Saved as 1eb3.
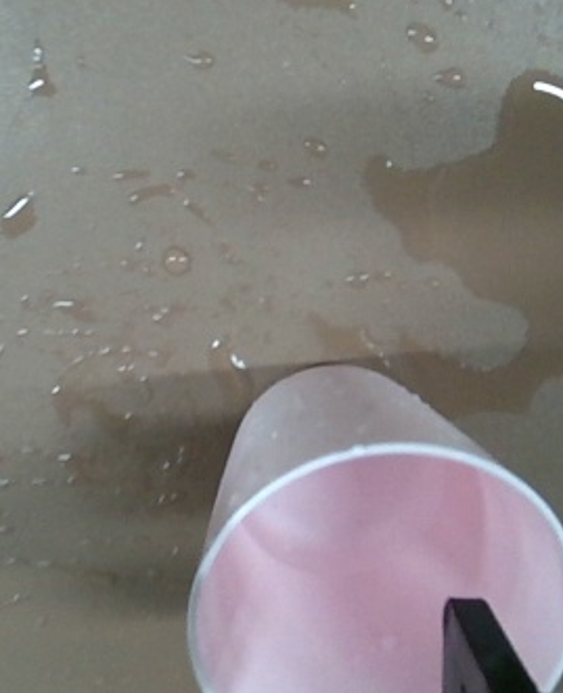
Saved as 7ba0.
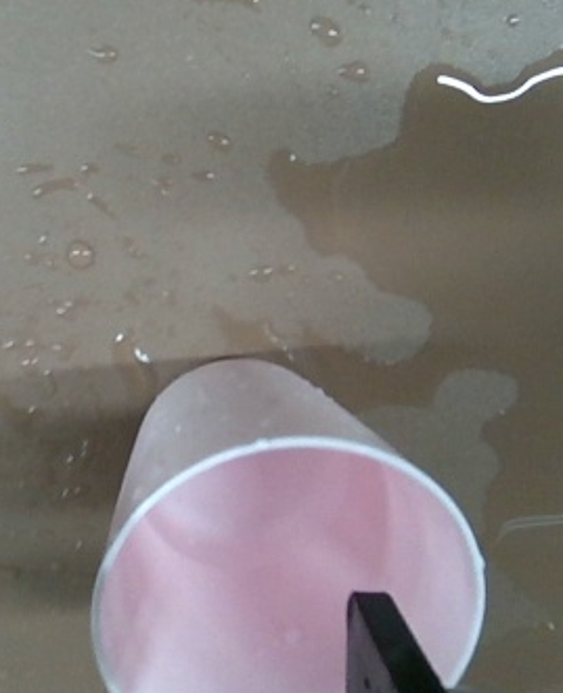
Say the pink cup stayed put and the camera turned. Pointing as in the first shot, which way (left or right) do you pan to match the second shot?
Right.
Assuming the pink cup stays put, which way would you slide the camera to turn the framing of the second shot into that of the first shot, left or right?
Left.
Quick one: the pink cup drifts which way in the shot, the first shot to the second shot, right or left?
Left.
